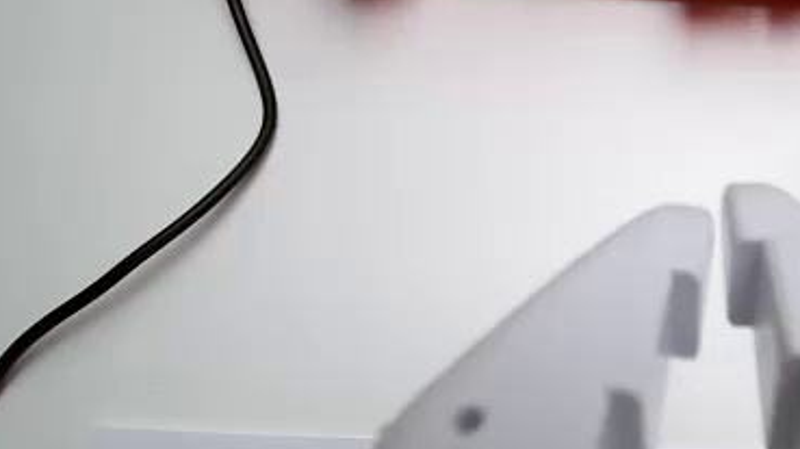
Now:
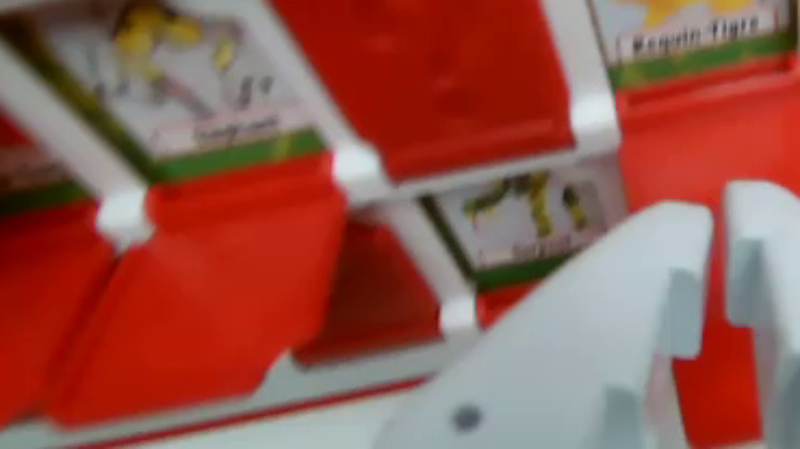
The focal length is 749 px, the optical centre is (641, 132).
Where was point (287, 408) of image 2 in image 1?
out of view
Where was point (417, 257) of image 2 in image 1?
out of view
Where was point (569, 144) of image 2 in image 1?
out of view
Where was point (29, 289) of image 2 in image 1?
out of view
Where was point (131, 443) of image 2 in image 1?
out of view
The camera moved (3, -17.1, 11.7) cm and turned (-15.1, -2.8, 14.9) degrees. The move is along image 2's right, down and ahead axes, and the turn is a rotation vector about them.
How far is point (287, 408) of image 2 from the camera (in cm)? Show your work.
Match in image 1: out of view, so can't triangulate
Estimated depth: about 13.9 cm
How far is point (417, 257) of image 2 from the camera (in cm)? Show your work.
Match in image 1: out of view, so can't triangulate
Estimated depth: about 11.6 cm
